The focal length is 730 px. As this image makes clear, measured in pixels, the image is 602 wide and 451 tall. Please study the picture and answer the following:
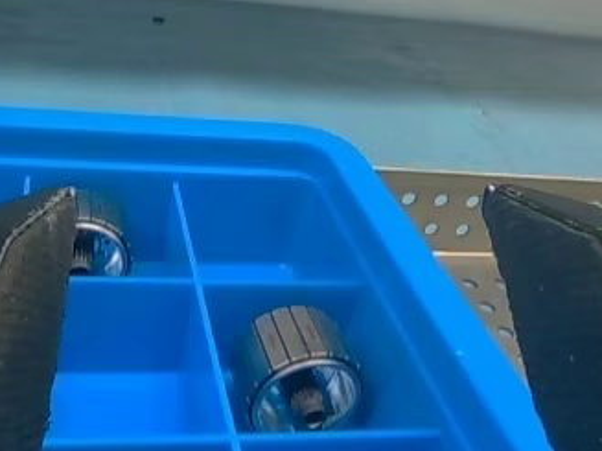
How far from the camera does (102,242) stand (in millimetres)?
241

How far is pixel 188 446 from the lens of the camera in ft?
0.558

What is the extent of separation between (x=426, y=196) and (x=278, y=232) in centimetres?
8.0

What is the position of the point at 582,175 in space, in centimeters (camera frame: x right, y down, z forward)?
(16.4, -3.0, 44.7)

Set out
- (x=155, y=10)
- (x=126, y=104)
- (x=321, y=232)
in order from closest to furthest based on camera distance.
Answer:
(x=321, y=232), (x=126, y=104), (x=155, y=10)

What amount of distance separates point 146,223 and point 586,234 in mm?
193

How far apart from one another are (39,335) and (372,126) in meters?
0.377

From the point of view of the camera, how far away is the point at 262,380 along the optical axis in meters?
0.209

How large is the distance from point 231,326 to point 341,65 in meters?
0.329

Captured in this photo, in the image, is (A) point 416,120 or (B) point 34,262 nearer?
(B) point 34,262

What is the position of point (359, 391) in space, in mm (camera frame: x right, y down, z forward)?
(16, 46, 213)

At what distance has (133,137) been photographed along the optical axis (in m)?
0.248

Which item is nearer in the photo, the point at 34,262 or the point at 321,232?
the point at 34,262

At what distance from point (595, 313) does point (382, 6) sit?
57.4cm

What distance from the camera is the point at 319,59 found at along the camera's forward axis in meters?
0.519

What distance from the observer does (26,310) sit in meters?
0.077

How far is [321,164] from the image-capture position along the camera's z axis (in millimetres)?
270

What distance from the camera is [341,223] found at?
250 millimetres

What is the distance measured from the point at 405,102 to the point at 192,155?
0.855ft

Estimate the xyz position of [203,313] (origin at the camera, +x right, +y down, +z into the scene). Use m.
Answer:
(-0.028, 0.025, 0.209)

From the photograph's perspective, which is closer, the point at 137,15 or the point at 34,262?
the point at 34,262

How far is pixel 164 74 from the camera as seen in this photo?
443mm

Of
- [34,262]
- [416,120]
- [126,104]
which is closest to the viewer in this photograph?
[34,262]
